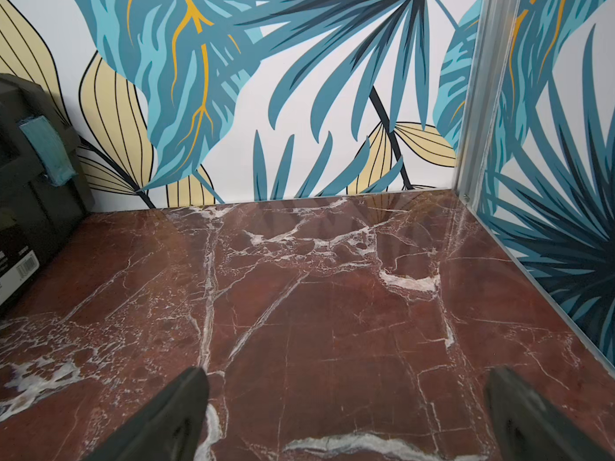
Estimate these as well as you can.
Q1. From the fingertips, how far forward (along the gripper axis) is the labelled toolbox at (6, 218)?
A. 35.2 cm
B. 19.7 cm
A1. B

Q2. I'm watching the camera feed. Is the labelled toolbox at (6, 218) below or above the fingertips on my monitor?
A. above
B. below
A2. A

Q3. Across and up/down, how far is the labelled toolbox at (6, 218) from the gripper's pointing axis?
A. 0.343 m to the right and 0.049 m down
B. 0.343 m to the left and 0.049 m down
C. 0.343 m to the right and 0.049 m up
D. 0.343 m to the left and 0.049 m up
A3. B

